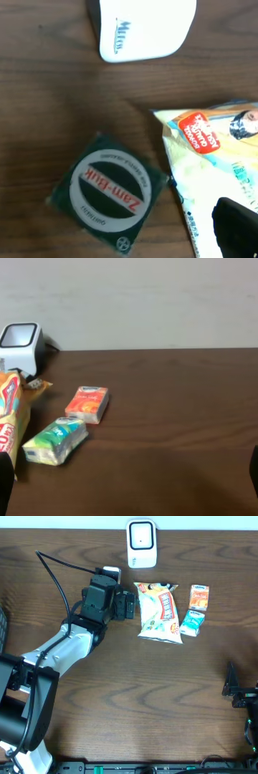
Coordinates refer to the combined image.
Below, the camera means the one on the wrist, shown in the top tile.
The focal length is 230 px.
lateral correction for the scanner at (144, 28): Right
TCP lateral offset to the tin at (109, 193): Right by 0.8 cm
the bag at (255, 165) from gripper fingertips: 11.7 cm
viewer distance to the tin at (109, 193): 15.7 cm
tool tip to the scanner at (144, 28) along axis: 15.1 cm
